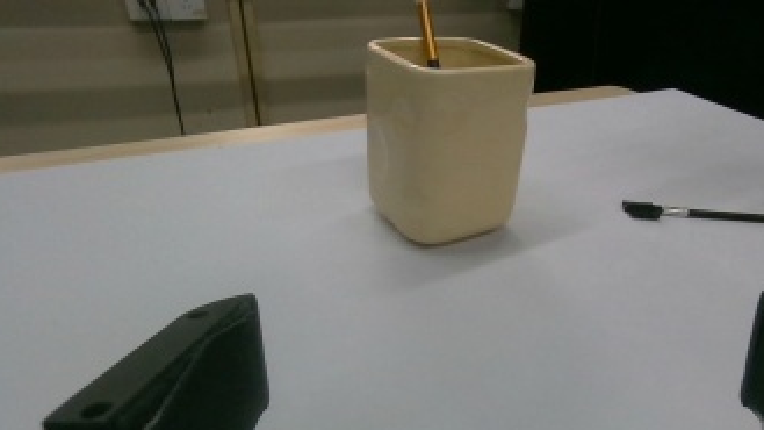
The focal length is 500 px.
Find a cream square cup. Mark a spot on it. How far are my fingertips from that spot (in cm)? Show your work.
Where the fingertips would meet: at (499, 307), depth ≈ 11.2 cm
Cream square cup: at (447, 112), depth ≈ 26.7 cm
Ahead = object depth - fingertip depth = 26.7 - 11.2 = 15.5 cm
Right of the fingertips ≈ -1.3 cm
Down from the fingertips ≈ -9.4 cm
Total distance = √(ahead² + right² + down²) = √(15.5² + (-1.3)² + (-9.4)²) = 18.2 cm
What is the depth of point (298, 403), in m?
0.215
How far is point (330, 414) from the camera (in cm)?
21.1
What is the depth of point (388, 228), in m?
0.338
